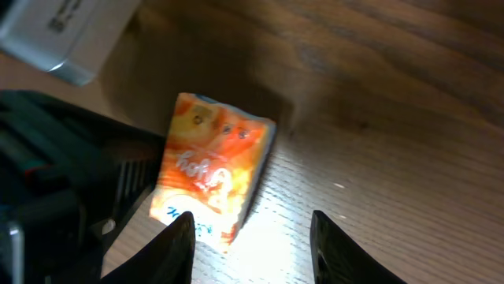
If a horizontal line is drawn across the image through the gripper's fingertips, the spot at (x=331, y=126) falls above it.
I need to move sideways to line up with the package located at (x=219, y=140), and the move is 15 millimetres left.
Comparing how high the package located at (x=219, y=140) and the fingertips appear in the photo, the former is higher.
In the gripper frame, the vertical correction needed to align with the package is 18 millimetres up.
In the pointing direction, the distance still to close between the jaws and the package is 45 millimetres.
